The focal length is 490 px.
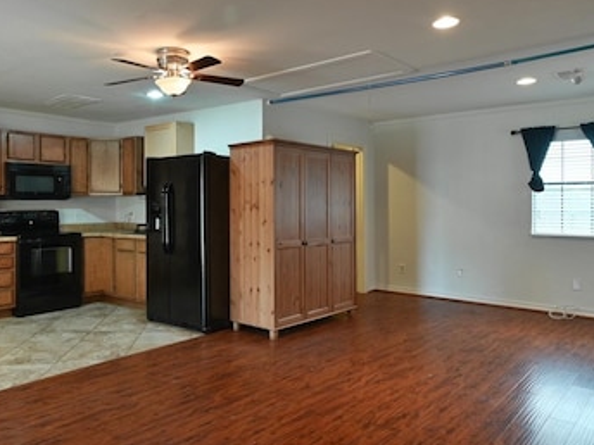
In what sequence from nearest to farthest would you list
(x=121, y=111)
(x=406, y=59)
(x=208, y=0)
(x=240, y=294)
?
(x=208, y=0) → (x=406, y=59) → (x=240, y=294) → (x=121, y=111)

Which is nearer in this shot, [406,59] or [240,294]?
[406,59]

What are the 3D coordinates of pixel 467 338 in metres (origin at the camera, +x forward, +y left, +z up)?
(5.00, -1.65, -1.15)

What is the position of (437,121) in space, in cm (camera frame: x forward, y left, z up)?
(701, -193, 142)

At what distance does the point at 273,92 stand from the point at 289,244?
166 centimetres

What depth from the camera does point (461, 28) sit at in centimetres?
345

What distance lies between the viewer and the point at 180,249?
513 cm

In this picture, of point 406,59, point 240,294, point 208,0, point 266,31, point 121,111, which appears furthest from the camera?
point 121,111

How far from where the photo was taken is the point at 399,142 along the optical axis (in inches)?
289

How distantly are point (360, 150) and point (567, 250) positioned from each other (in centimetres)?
286

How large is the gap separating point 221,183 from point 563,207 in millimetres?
4090

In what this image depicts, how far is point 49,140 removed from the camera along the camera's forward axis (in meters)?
6.17

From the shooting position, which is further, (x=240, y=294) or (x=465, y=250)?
(x=465, y=250)

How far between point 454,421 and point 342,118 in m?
4.59

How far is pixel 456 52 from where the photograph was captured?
403cm

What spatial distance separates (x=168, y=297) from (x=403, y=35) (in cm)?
350

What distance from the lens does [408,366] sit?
13.6ft

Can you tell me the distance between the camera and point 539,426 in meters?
3.10

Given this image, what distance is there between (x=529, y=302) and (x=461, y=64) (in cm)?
342

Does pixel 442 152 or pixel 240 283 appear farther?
pixel 442 152

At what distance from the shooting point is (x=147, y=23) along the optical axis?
122 inches

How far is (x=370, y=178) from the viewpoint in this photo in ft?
24.3

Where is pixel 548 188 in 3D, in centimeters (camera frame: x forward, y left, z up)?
(621, -301, 41)
